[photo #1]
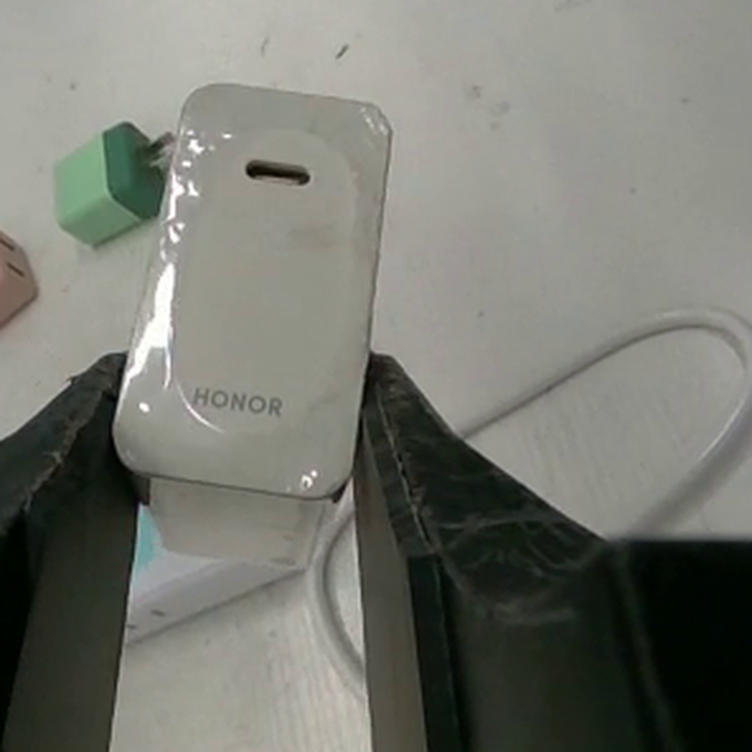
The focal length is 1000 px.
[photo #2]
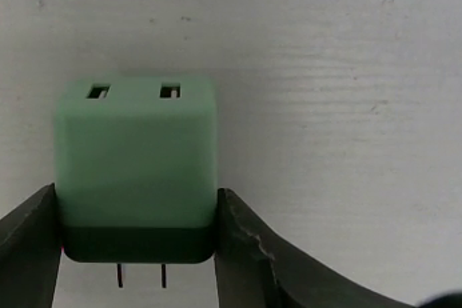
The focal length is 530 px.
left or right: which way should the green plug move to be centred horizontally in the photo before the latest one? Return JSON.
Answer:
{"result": "right"}
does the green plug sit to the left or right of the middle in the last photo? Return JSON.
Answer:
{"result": "left"}
